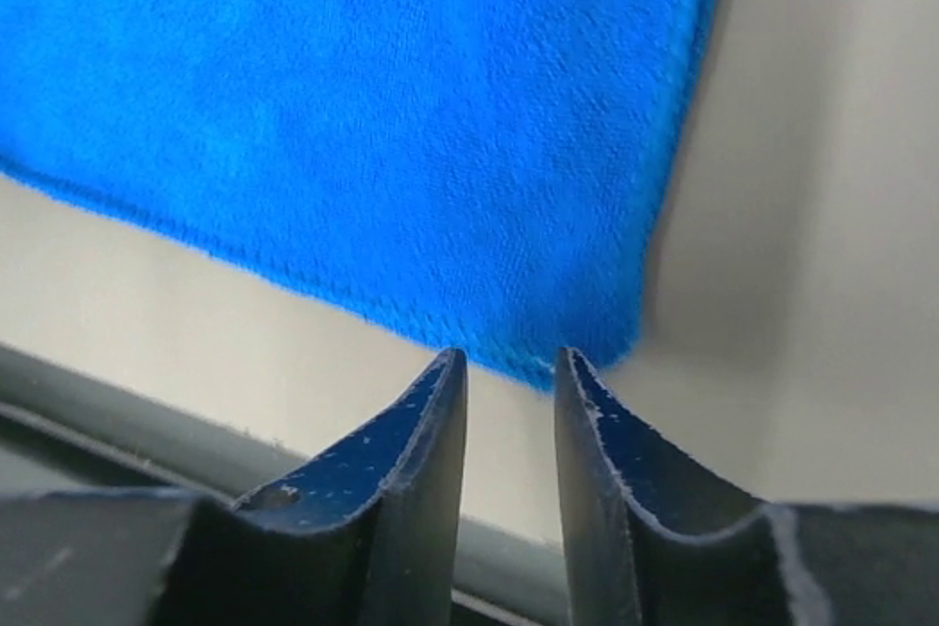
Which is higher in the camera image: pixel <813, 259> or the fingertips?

Pixel <813, 259>

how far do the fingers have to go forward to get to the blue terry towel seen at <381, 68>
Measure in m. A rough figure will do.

0.06 m

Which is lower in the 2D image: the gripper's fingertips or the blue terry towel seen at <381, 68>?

The gripper's fingertips

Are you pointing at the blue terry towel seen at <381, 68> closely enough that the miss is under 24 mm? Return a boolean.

False

